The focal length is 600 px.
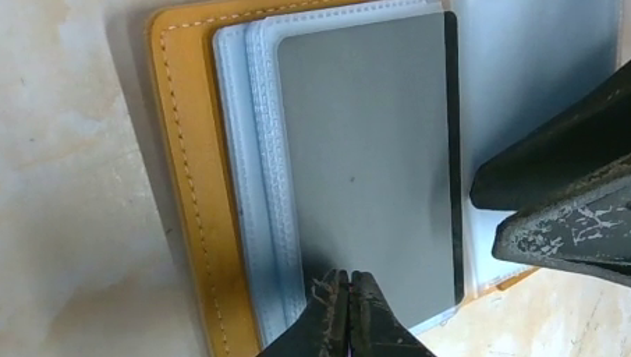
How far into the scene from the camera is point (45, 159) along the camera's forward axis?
0.118 metres

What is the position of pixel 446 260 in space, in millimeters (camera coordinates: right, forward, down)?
(38, 173, 24)

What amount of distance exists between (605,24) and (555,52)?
23mm

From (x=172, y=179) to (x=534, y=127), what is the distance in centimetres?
11.0

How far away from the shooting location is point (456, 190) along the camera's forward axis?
0.556 ft

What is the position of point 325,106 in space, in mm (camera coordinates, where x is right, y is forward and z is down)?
(3, 142, -17)

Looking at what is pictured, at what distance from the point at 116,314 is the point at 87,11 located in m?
0.062

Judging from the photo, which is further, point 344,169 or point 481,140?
point 481,140

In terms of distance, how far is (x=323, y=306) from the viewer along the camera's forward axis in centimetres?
11.7

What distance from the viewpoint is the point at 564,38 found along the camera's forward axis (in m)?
0.179

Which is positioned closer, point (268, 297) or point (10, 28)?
point (10, 28)

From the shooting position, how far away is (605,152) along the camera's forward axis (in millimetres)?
164

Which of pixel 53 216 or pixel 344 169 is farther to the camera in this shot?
pixel 344 169

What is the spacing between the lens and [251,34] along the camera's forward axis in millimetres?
129

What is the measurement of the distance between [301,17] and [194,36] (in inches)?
0.97

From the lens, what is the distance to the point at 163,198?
0.132m

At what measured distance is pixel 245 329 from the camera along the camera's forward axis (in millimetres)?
143

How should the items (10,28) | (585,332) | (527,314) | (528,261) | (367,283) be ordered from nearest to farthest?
(10,28), (367,283), (528,261), (527,314), (585,332)

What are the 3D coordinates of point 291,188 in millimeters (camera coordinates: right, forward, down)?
(-5, 140, 3)

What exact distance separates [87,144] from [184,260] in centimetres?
3.3

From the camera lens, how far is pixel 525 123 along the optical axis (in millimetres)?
178

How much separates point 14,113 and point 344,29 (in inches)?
2.82

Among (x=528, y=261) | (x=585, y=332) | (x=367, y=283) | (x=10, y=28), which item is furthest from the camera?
(x=585, y=332)
